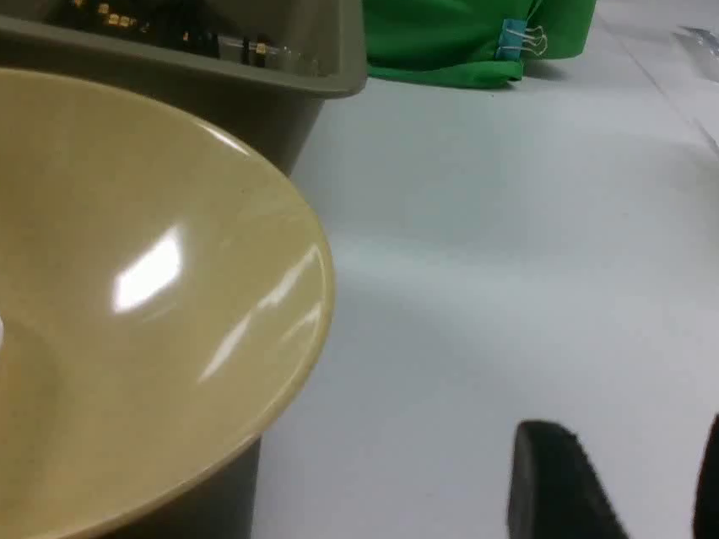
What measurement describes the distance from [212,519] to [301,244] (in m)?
0.096

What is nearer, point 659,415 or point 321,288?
point 321,288

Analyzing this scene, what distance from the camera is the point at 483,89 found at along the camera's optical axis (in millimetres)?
625

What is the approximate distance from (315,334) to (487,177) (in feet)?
0.990

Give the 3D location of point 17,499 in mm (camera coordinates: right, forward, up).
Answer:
(-110, 246, -74)

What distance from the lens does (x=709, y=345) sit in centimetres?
39.1

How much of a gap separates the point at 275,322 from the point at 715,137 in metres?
0.498

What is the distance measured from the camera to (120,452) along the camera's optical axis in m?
0.264

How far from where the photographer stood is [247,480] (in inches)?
9.83

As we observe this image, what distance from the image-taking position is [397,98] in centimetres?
57.8

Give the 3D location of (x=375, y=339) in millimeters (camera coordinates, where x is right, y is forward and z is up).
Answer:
(7, 350, -32)

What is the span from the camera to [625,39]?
31.83 inches

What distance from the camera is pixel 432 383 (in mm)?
333

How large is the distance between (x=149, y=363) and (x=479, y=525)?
13.6cm

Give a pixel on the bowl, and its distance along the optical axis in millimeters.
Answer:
(59, 212), 308 millimeters

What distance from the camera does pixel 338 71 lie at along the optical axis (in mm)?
365

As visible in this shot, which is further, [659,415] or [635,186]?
[635,186]

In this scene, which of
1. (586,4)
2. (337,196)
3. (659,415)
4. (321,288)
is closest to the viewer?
(321,288)
